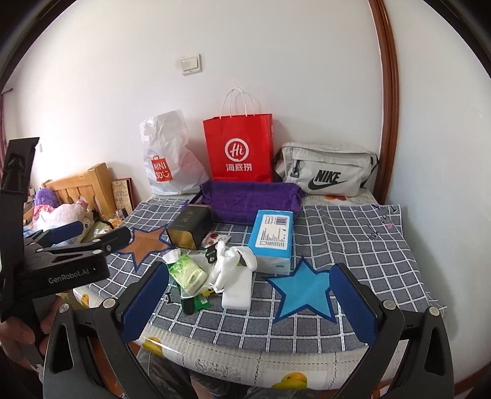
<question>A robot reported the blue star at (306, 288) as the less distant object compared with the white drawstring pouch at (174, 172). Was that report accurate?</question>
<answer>yes</answer>
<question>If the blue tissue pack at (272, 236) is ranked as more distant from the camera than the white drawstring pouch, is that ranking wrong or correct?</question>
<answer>wrong</answer>
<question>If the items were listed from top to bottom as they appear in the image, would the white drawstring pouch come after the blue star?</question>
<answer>no</answer>
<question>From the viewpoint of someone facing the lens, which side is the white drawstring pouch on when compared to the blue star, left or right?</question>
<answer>right</answer>
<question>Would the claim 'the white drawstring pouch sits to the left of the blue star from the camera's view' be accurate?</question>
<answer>yes</answer>
